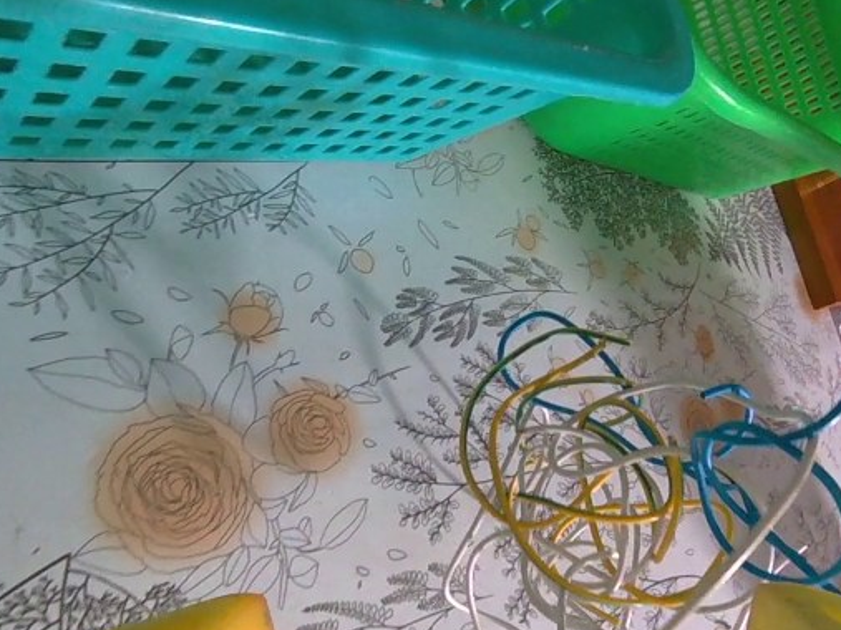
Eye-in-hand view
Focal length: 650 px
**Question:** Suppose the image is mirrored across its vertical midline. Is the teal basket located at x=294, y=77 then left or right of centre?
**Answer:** Right

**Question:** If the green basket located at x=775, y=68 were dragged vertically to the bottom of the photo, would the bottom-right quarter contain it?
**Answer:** Yes

